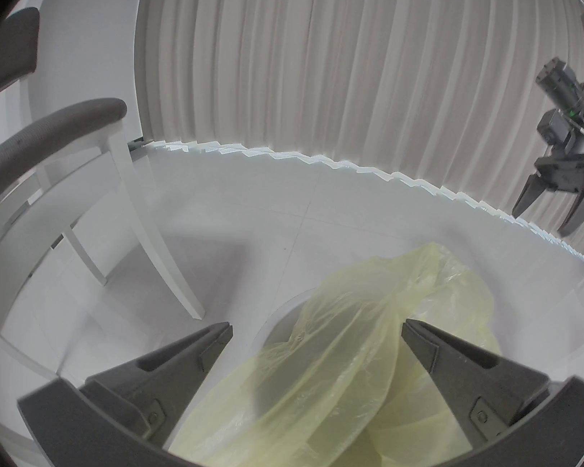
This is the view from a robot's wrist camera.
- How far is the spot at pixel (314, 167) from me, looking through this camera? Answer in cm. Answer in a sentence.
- The range from the camera to the spot at pixel (314, 167) is 113.8 cm.
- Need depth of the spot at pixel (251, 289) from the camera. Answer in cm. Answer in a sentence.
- Seen from the camera, the spot at pixel (251, 289) lies at a depth of 47.6 cm.
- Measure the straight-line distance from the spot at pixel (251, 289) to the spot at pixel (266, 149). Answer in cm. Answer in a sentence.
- The spot at pixel (266, 149) lies at a distance from the spot at pixel (251, 289) of about 113.3 cm.
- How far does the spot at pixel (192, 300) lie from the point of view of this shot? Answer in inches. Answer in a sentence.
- Seen from the camera, the spot at pixel (192, 300) lies at a depth of 14.1 in.
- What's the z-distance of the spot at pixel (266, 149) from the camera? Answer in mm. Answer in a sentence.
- The camera sees the spot at pixel (266, 149) at a depth of 1308 mm.
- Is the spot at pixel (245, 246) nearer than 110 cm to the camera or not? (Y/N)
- Y
